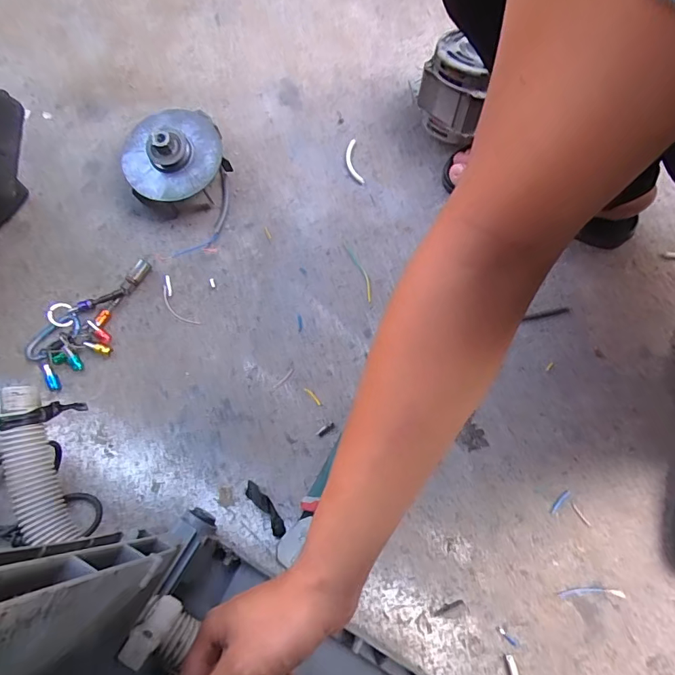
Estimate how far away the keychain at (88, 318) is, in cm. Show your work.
Opposite edges: (25, 357), (152, 266)
Actual span ≈ 20.4 cm
Apparent span = √((152 − 25)² + (357 − 266)²) = 156 px
Focal length ≈ 430 px
Depth = focal length × actual span ÷ apparent span = 430 × 20.4 ÷ 156 = 56.2 cm
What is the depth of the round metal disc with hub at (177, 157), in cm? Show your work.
Opposite edges: (122, 173), (222, 137)
Actual span ≈ 14.8 cm
Apparent span = √((222 − 122)² + (173 − 137)²) = 106 px
Depth = focal length × actual span ÷ apparent span = 430 × 14.8 ÷ 106 = 60.0 cm
